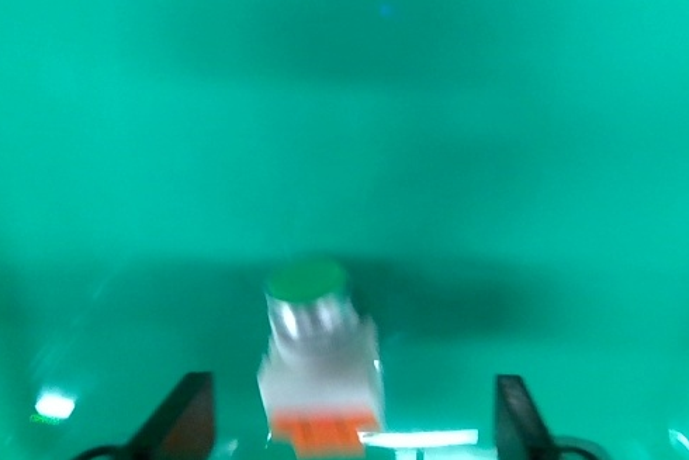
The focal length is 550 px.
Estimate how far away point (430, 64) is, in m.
0.162
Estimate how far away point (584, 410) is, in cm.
22.2
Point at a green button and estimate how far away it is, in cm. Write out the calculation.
Pixel: (305, 282)
Edges: (267, 281), (346, 281)
Apparent size = 346 - 267 = 79 px
Actual size ≈ 2.7 cm
Distance = focal length × actual size / apparent size = 550 × 2.7 / 79 = 18.8 cm
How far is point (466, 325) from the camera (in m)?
0.204
